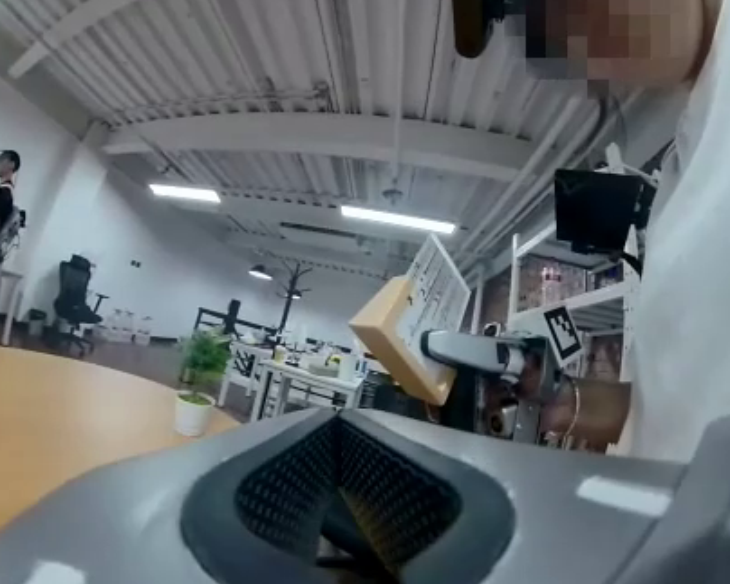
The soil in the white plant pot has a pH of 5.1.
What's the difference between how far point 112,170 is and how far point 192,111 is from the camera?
0.64 m

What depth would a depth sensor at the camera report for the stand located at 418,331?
0.25 m

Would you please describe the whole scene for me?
This is an indoor workspace with white walls, a corrugated ceiling and bright strip lights. A potted green plant stands on a wooden table to the left, with white tables, a black office chair and shelves further back. In the foreground is a grey gripper, and another gripping device holds a sign with a light wooden base.

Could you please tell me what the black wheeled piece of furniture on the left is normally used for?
Sitting on

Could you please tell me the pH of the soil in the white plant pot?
pH 5.1

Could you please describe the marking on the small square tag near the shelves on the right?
It has a black and white blocky pattern, like a fiducial marker.

